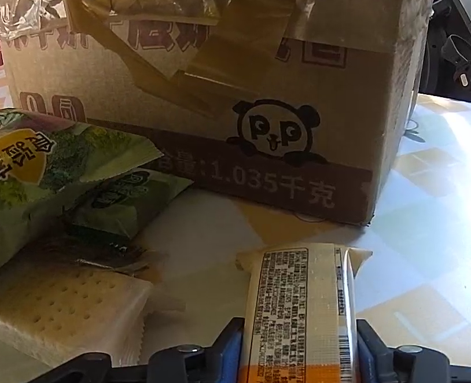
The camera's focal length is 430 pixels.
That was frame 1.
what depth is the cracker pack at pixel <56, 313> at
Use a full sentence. The distance between the lens and the cracker pack at pixel <56, 313> is 15.2 centimeters.
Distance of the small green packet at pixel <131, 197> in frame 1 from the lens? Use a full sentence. The picture puts the small green packet at pixel <131, 197> in frame 1 at a depth of 23.0 centimeters.
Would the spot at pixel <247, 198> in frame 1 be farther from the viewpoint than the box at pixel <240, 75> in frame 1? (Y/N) Y
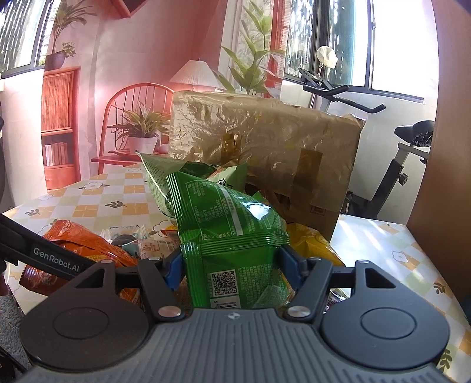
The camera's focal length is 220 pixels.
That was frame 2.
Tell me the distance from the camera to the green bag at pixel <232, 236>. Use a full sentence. The green bag at pixel <232, 236> sits 11.6 centimeters from the camera.
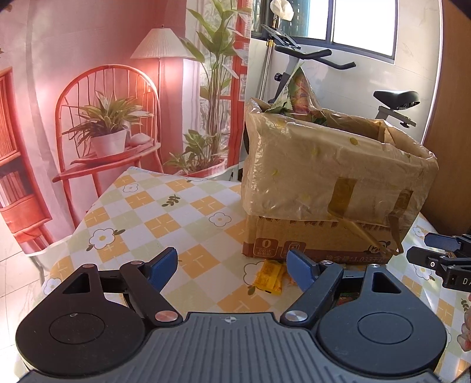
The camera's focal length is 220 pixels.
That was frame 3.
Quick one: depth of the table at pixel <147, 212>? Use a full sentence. The table at pixel <147, 212> lies at roughly 43.9 centimeters from the camera.
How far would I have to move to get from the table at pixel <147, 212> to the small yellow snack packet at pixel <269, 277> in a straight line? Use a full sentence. Taking depth into account, the table at pixel <147, 212> and the small yellow snack packet at pixel <269, 277> are 28.0 centimeters apart.
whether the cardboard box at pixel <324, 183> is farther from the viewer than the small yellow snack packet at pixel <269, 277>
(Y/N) N
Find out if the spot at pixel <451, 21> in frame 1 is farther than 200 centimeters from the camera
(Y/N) N
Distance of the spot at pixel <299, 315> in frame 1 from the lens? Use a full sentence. In camera coordinates, the spot at pixel <299, 315> in frame 1 has a depth of 11.8 centimeters.
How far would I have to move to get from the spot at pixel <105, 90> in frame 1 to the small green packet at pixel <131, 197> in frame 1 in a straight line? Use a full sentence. The distance from the spot at pixel <105, 90> in frame 1 to the small green packet at pixel <131, 197> in frame 1 is 7.5 centimeters.
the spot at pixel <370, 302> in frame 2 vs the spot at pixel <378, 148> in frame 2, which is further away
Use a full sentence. Between the spot at pixel <378, 148> in frame 2 and the spot at pixel <370, 302> in frame 2, the one that lies farther from the camera is the spot at pixel <378, 148> in frame 2.
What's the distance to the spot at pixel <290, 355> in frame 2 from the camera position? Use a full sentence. The z-distance from the camera to the spot at pixel <290, 355> in frame 2 is 3.9 centimeters.
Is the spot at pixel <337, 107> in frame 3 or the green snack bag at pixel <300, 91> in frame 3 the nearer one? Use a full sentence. In the depth comparison of the spot at pixel <337, 107> in frame 3 and the green snack bag at pixel <300, 91> in frame 3, the closer one is the green snack bag at pixel <300, 91> in frame 3.
